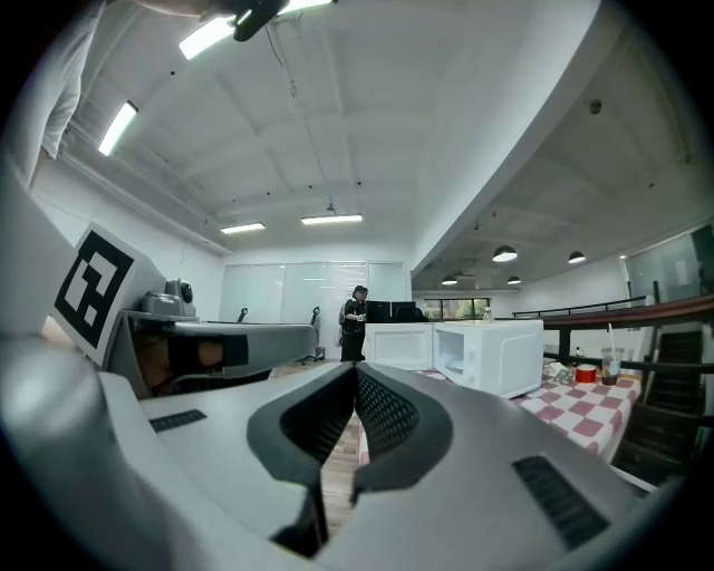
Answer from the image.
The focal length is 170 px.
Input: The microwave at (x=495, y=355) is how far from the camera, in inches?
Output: 15.6 in
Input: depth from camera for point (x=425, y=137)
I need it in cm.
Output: 208.7 cm
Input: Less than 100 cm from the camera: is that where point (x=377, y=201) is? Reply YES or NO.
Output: NO
